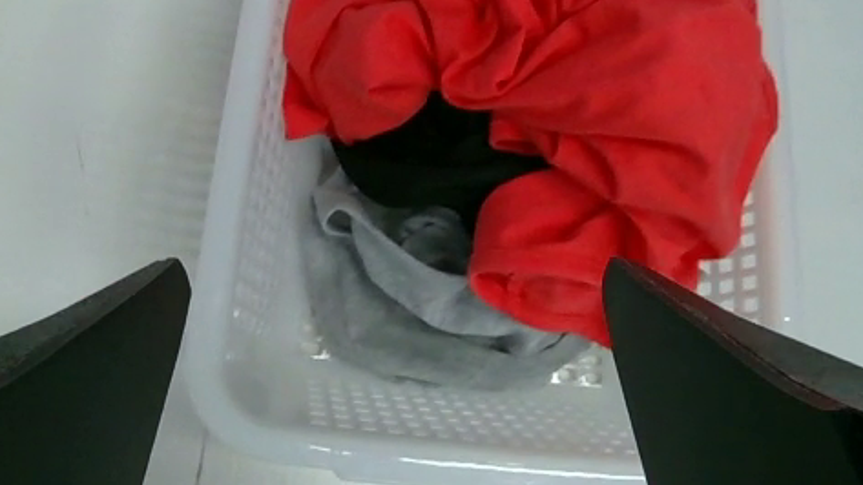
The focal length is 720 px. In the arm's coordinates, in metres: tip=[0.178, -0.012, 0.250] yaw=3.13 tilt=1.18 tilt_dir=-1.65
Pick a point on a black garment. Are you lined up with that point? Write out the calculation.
Black garment: pixel (436, 161)
Going straight down, the gripper lands at: (328, 352)
Error right in the picture ≈ 0.045 m
Error up in the picture ≈ 0.084 m
Picture right, in the arm's axes = (cos(yaw), sin(yaw)) = (cos(3.13), sin(3.13)) = (-1.000, 0.012)
Picture up, in the arm's axes = (-sin(yaw), cos(yaw)) = (-0.012, -1.000)
Move = error right × picture right + error up × picture up = 0.045 × (-1.000, 0.012) + 0.084 × (-0.012, -1.000) = (-0.046, -0.083) m
Goal = tip + move = (0.178, -0.012) + (-0.046, -0.083) = (0.132, -0.095) m
Length of the move = √((-0.046)² + (-0.083)²) = 0.095 m
Lined up (within 0.02 m)? 0.095 ≥ 0.02, so no
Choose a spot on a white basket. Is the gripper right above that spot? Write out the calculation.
White basket: pixel (285, 405)
Going straight down, the gripper lands at: (328, 352)
Error right in the picture ≈ -0.022 m
Error up in the picture ≈ -0.027 m
Picture right, in the arm's axes = (cos(yaw), sin(yaw)) = (cos(3.13), sin(3.13)) = (-1.000, 0.012)
Picture up, in the arm's axes = (-sin(yaw), cos(yaw)) = (-0.012, -1.000)
Move = error right × picture right + error up × picture up = -0.022 × (-1.000, 0.012) + (-0.027) × (-0.012, -1.000) = (0.022, 0.027) m
Goal = tip + move = (0.178, -0.012) + (0.022, 0.027) = (0.200, 0.015) m
Length of the move = √(0.022² + 0.027²) = 0.035 m
Lined up (within 0.02 m)? 0.035 ≥ 0.02, so no
